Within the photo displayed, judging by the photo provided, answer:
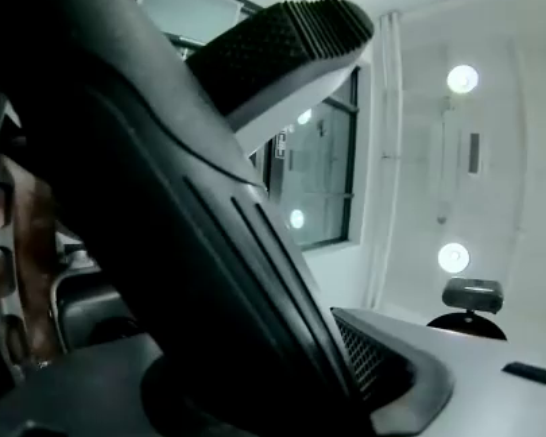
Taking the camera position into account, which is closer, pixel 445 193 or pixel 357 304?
pixel 445 193

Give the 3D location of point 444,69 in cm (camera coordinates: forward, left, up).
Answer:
(249.4, -315.2, 283.4)

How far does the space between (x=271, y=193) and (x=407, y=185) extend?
2.744 m

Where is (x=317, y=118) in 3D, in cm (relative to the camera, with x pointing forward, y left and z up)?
(311.6, -71.4, 167.8)

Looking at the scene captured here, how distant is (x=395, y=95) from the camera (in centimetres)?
300.2

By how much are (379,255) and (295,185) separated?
2.200 meters

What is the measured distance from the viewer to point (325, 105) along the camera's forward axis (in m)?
3.151

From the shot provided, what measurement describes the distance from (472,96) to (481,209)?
80.26 inches

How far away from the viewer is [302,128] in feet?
9.827

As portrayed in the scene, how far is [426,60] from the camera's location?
271.5cm

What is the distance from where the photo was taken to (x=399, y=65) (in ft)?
9.286

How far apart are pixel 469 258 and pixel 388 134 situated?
8.907ft

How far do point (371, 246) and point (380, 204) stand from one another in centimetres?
87.7

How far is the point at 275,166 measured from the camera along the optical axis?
2690mm

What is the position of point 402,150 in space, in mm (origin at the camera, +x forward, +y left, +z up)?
(3417, -2530, 1348)

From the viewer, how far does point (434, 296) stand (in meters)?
3.138

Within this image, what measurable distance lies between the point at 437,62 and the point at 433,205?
2870mm

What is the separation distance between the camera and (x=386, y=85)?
3090 millimetres

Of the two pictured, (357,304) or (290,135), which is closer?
(290,135)

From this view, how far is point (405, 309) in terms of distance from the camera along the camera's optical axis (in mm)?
3584
